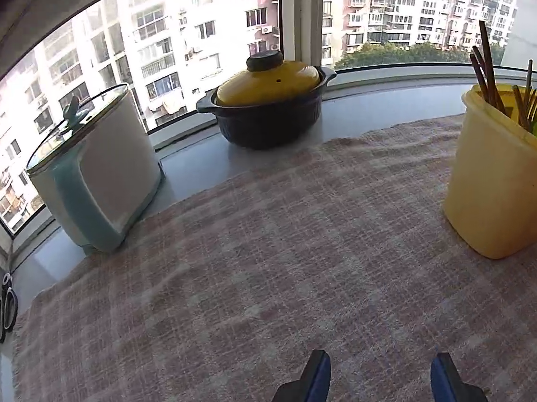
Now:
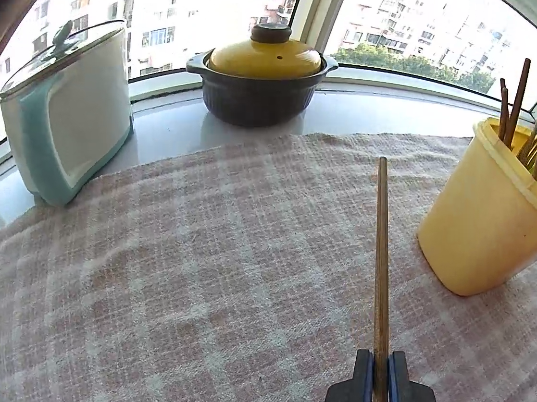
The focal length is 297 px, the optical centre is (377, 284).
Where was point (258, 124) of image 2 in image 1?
[277, 143]
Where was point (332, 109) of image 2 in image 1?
[346, 114]
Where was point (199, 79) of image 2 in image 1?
[212, 116]
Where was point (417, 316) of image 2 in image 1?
[454, 284]
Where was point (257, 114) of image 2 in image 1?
[274, 135]
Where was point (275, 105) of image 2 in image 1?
[287, 123]
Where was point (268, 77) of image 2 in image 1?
[272, 100]
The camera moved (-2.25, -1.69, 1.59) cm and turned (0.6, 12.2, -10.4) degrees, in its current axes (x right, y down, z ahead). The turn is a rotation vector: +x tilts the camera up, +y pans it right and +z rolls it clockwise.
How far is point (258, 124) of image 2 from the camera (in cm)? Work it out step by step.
Same point in image 1: (277, 143)
Lens distortion: too large to triangulate
Depth ~ 28.0 cm
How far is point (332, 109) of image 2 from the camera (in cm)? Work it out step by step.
Same point in image 1: (346, 114)
Lens distortion: too large to triangulate
Depth ~ 37.3 cm
